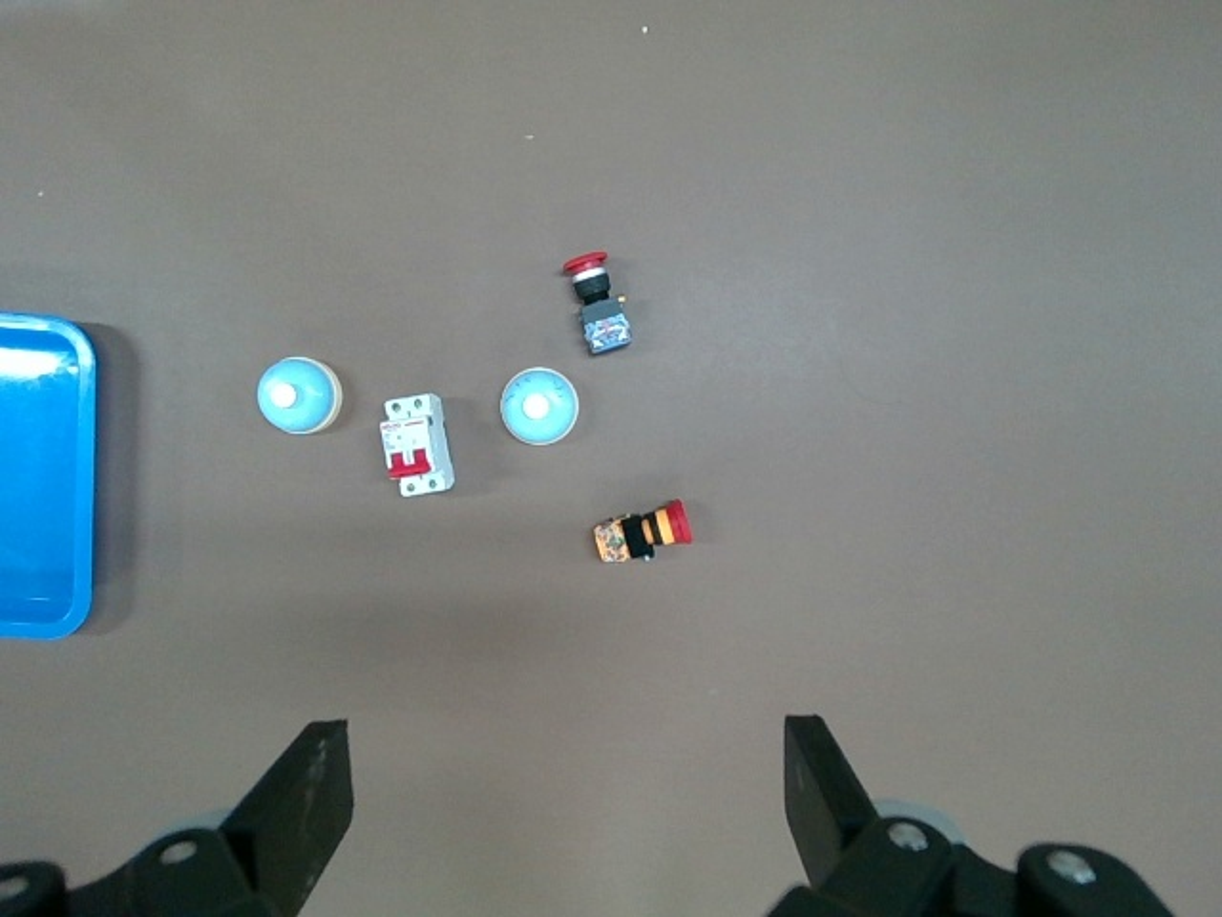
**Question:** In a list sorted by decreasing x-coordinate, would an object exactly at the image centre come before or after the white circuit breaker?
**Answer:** before

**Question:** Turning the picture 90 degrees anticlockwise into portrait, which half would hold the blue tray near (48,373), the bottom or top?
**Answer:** bottom

